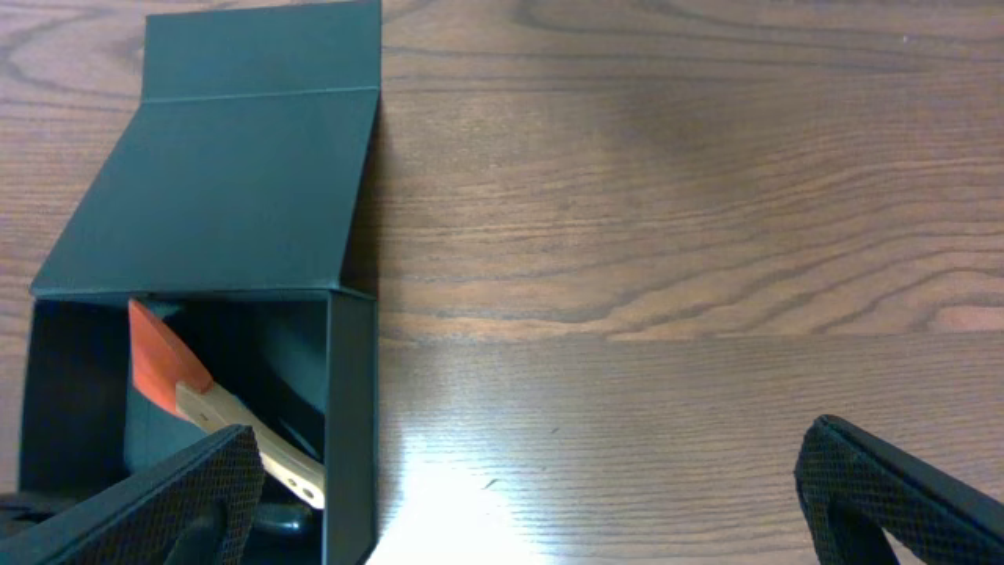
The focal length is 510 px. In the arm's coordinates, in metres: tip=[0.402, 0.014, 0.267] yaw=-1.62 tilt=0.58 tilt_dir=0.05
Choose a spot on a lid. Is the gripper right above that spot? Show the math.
Lid: pixel (214, 212)
Going straight down, the gripper lands at: (525, 385)
Error right in the picture ≈ -0.209 m
Error up in the picture ≈ 0.115 m
Picture right, in the arm's axes = (cos(yaw), sin(yaw)) = (cos(-1.62), sin(-1.62)) = (-0.049, -0.999)
Picture up, in the arm's axes = (-sin(yaw), cos(yaw)) = (0.999, -0.049)
Move = error right × picture right + error up × picture up = -0.209 × (-0.049, -0.999) + 0.115 × (0.999, -0.049) = (0.125, 0.203) m
Goal = tip + move = (0.402, 0.014) + (0.125, 0.203) = (0.527, 0.217) m
Length of the move = √(0.125² + 0.203²) = 0.238 m
Lined up (within 0.02 m)? 0.238 ≥ 0.02, so no
